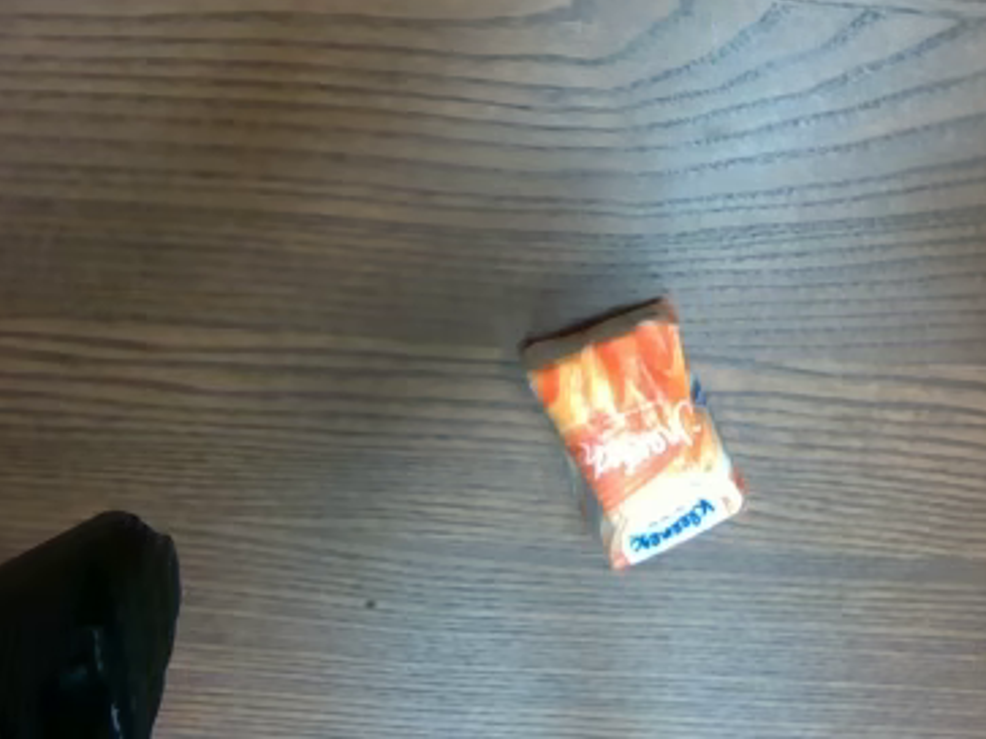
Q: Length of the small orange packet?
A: Around 7.5 centimeters
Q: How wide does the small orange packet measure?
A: Around 4.4 centimeters
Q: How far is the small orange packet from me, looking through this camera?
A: Around 27.5 centimeters
